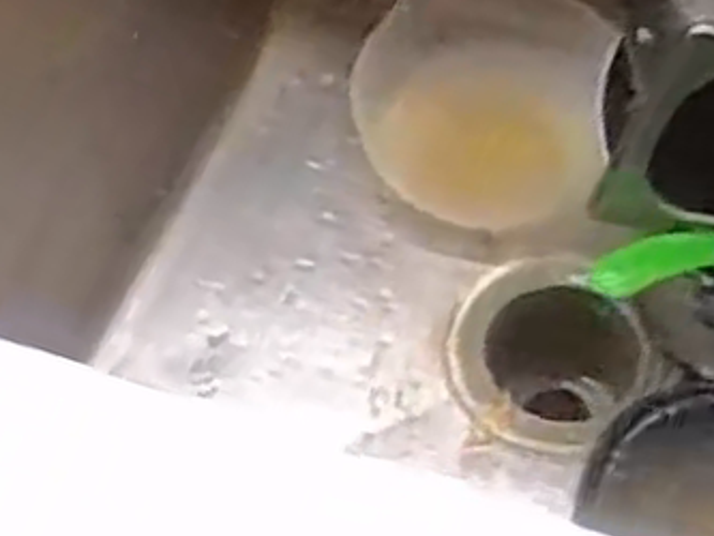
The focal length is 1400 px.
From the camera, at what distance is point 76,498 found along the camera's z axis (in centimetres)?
35.5

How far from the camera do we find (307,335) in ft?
2.479

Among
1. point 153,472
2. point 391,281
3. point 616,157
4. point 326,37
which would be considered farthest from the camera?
point 326,37

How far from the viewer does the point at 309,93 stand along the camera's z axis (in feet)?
2.729

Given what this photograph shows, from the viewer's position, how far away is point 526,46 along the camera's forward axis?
825mm

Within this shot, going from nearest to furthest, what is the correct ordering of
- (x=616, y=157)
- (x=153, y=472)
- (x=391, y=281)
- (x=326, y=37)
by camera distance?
1. (x=153, y=472)
2. (x=616, y=157)
3. (x=391, y=281)
4. (x=326, y=37)

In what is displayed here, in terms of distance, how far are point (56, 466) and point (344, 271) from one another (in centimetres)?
42.2

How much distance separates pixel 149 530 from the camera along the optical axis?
1.146 feet

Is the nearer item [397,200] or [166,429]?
[166,429]

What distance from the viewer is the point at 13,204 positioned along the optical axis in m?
0.865

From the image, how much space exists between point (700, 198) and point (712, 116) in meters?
0.045

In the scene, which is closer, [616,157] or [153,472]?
[153,472]

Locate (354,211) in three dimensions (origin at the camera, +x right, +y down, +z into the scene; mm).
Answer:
(-1, -32, 791)

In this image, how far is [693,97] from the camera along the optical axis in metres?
0.559

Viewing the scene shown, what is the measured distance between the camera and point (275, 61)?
2.677ft

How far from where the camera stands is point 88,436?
0.363 m

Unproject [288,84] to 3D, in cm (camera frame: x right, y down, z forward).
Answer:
(-3.9, -10.6, 81.3)

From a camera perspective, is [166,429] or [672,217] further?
[672,217]

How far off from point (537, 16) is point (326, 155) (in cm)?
14.7

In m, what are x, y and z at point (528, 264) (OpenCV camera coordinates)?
(0.093, -0.002, 0.757)

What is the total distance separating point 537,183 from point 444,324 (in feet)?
0.329

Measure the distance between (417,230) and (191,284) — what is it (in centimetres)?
12.8

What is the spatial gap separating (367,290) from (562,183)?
0.410 feet
